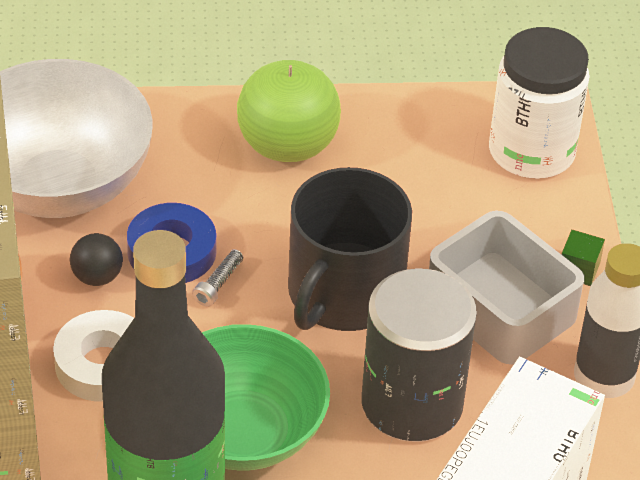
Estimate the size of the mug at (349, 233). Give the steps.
Real size ≈ 12.1 cm
Edge pixels: (346, 330), (352, 167)
Size in the image = sqrt((352 - 346)^2 + (330 - 167)^2) = 163 px
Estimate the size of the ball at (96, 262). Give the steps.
Real size ≈ 3.9 cm
Edge pixels: (96, 233), (96, 285)
Size in the image = 285 - 233 = 52 px
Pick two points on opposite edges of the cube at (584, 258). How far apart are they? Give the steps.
Real size ≈ 2.9 cm
Edge pixels: (562, 251), (599, 263)
Size in the image = sqrt((599 - 562)^2 + (263 - 251)^2) = 39 px
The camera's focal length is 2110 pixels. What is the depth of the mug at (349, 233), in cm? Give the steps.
Depth = focal length * real size / size in the image = 2110 * 12.1 / 163 = 156.6 cm
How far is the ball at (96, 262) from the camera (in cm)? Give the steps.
Depth = focal length * real size / size in the image = 2110 * 3.9 / 52 = 158.2 cm
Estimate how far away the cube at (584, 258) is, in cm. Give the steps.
Depth = focal length * real size / size in the image = 2110 * 2.9 / 39 = 156.9 cm
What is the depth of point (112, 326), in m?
1.541
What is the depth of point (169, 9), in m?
3.147
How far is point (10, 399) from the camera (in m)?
1.266
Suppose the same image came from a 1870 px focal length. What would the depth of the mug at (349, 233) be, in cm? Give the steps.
Depth = focal length * real size / size in the image = 1870 * 12.1 / 163 = 138.8 cm
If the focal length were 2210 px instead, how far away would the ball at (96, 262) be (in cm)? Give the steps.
Depth = focal length * real size / size in the image = 2210 * 3.9 / 52 = 165.8 cm
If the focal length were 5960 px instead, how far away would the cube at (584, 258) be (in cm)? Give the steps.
Depth = focal length * real size / size in the image = 5960 * 2.9 / 39 = 443.2 cm
